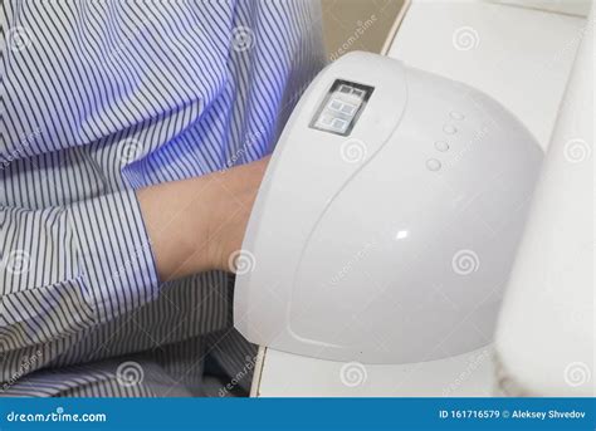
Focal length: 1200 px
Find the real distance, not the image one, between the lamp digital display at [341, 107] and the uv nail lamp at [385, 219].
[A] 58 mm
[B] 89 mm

B

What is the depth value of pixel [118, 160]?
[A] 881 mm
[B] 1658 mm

A

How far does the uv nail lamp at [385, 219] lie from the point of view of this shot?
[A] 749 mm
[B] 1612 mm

A

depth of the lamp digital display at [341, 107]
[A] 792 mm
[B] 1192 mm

A

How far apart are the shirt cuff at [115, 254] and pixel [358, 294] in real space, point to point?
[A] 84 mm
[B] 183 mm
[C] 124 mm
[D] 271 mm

B

